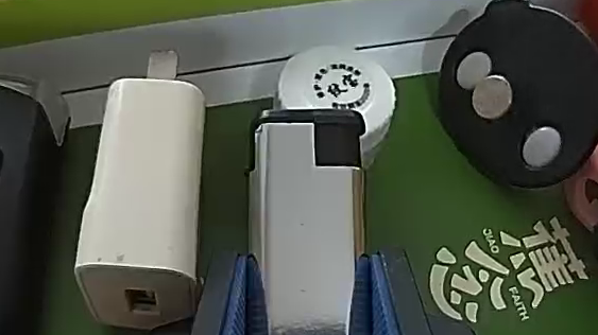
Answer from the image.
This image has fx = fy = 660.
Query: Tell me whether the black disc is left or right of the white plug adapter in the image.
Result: right
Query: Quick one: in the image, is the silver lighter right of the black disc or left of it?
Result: left
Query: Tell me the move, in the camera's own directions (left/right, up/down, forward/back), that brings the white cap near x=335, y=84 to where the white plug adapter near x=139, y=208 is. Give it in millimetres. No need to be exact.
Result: left by 35, down by 22, back by 39
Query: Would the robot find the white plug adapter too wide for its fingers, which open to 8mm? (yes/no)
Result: yes
